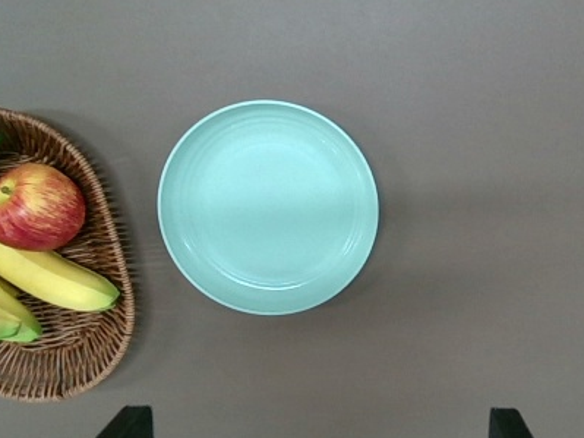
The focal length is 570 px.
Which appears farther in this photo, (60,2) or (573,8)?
(60,2)

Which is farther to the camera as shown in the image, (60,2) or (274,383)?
(274,383)

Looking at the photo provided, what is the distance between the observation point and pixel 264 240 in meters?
0.544

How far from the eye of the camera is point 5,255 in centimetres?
51.8

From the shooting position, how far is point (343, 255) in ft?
1.741

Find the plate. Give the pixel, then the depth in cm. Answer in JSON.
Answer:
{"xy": [268, 207], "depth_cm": 53.6}

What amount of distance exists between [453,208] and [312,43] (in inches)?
7.81

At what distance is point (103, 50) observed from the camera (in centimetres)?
52.4

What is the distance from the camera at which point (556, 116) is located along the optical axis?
0.489 meters

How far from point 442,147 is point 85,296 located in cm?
34.7

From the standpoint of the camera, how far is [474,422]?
0.568 meters

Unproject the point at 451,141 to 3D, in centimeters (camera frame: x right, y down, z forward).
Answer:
(14.6, -7.1, 50.6)

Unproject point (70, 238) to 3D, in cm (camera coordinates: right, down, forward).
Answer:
(-19.1, 1.6, 52.0)

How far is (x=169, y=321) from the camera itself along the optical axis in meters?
0.579

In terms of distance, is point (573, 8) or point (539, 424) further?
point (539, 424)

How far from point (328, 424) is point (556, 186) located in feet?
1.079

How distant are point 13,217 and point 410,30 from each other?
36.6cm

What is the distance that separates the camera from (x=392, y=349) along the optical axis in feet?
1.836
